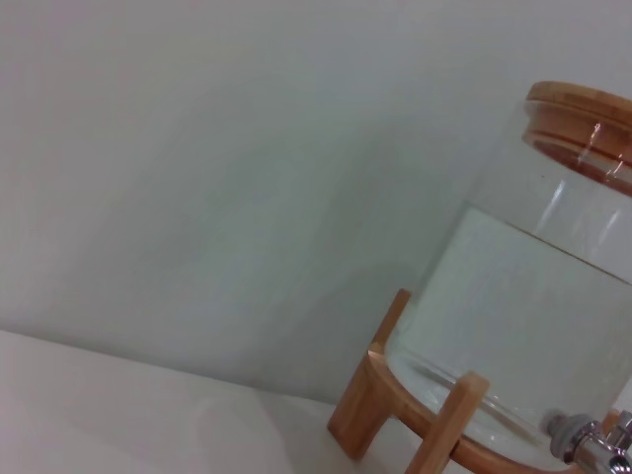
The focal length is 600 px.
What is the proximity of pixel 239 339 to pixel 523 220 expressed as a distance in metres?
0.26

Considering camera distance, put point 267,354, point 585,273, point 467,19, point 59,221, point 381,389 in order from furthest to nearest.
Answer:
1. point 267,354
2. point 467,19
3. point 59,221
4. point 381,389
5. point 585,273

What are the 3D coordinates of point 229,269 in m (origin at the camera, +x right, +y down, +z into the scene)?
(-0.066, 0.024, 0.492)

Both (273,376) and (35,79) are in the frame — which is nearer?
(35,79)

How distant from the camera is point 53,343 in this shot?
45.5 cm

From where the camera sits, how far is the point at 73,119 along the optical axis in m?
0.42

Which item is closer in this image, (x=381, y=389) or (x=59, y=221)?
(x=381, y=389)

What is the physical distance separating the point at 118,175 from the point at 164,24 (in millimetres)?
110

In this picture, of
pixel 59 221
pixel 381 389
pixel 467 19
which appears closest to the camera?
pixel 381 389

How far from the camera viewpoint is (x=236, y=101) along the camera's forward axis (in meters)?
0.45

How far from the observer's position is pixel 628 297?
35.2 cm

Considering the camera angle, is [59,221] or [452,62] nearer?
[59,221]

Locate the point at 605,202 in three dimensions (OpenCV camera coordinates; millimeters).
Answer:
(169, -21, 347)

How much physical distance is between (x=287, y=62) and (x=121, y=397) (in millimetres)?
271

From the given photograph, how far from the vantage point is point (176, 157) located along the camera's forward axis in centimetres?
44.6

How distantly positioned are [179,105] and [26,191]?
0.12m

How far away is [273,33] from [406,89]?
0.387 ft

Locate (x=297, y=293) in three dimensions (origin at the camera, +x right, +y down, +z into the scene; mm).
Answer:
(-11, 47, 521)

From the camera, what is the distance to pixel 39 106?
0.41m

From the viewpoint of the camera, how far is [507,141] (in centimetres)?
41.1

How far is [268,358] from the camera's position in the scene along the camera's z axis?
53.4 cm

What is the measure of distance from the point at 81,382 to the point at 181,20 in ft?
0.85

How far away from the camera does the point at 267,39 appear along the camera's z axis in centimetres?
43.7
